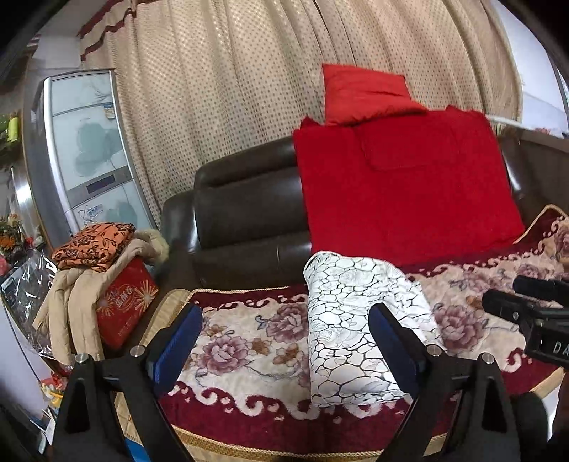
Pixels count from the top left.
Tell me how far it is between the spot at pixel (381, 175) and the floral sofa cover at pixel (249, 341).
About 66.5 centimetres.
Can you see the red blanket? Reply YES or NO.
YES.
